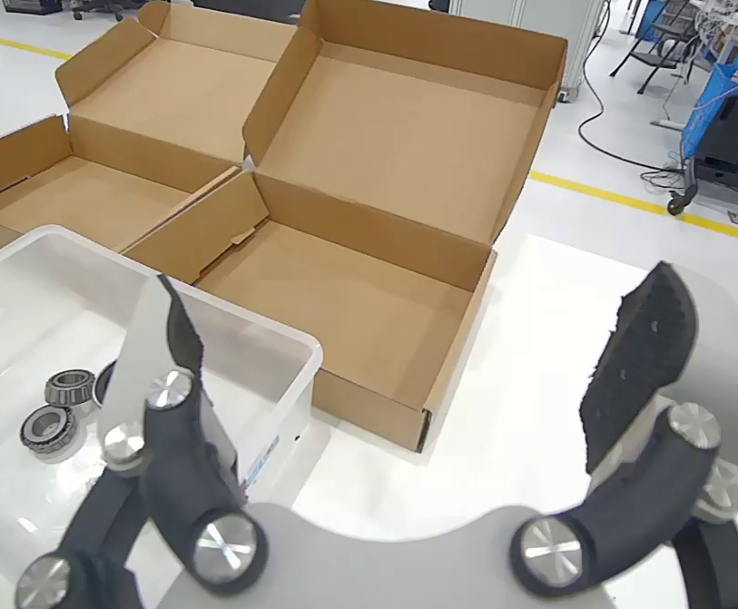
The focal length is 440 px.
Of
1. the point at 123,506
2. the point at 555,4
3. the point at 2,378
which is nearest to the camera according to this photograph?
the point at 123,506

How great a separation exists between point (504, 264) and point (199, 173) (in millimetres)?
412

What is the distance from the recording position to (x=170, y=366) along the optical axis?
0.094m

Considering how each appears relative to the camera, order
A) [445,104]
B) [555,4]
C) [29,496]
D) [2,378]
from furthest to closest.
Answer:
[555,4]
[445,104]
[2,378]
[29,496]

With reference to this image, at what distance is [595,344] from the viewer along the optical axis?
1.454 feet

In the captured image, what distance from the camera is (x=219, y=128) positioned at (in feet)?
1.889

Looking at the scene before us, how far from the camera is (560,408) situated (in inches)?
15.51

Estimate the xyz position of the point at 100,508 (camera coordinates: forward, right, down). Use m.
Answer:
(0.083, -0.048, 0.036)

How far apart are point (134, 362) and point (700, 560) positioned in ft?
0.376

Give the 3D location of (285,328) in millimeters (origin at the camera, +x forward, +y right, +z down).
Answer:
(335, -63, 16)

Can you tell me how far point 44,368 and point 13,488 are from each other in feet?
0.355

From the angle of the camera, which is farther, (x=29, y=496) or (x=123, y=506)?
(x=29, y=496)

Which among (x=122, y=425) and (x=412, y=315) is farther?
(x=412, y=315)

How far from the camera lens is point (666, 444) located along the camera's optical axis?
0.228 ft

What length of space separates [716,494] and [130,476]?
0.107 metres

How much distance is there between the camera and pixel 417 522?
33.5 cm

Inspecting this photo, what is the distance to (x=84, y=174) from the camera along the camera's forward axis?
2.036 ft

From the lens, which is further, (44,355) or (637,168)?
(637,168)

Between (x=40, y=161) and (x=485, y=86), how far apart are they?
0.618 meters

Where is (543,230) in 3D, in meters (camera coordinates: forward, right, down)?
(1.618, 0.672, -0.288)

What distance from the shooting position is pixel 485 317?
1.532 ft

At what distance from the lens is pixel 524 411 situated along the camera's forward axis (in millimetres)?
393

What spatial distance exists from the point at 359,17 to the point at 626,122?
2616mm
